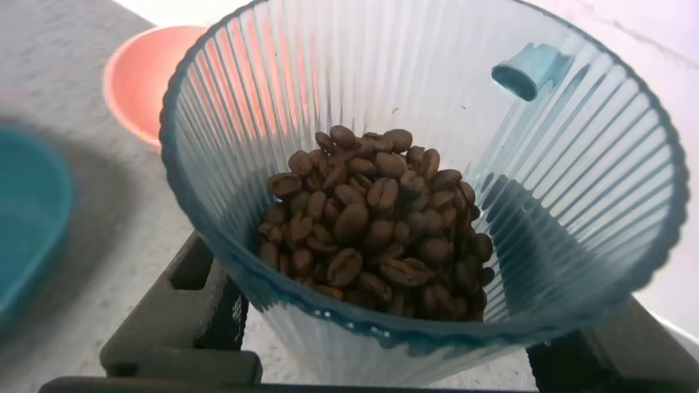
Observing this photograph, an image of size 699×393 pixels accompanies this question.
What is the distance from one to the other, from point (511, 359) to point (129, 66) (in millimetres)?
472

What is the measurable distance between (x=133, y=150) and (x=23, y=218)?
105 millimetres

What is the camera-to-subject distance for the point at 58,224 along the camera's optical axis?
0.759 feet

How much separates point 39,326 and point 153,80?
0.755 feet

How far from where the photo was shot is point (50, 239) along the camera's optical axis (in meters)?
0.226

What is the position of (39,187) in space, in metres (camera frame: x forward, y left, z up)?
(0.281, 0.246, 0.011)

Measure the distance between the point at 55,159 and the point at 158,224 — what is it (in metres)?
0.100

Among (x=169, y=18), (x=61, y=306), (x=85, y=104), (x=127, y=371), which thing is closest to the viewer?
(x=127, y=371)

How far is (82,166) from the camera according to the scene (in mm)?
331

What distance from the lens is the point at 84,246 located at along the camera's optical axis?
0.302 meters

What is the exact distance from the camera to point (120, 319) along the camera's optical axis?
0.287 metres

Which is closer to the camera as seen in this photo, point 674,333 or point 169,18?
point 169,18

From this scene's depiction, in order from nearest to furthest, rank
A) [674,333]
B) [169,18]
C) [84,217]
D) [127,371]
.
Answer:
[127,371]
[84,217]
[169,18]
[674,333]

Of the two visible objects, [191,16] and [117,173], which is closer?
[117,173]

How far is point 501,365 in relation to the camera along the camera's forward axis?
36.4 centimetres

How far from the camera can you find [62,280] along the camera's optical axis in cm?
28.7

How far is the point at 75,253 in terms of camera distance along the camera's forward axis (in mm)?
298

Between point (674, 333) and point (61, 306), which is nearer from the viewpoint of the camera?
point (61, 306)

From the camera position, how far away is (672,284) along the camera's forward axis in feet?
1.286

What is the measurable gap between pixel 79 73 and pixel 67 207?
216mm

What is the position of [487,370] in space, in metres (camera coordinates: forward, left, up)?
(0.356, -0.142, -0.172)

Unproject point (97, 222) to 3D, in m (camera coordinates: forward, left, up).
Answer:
(0.313, 0.222, -0.019)

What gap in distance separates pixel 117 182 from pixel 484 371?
1.326 feet
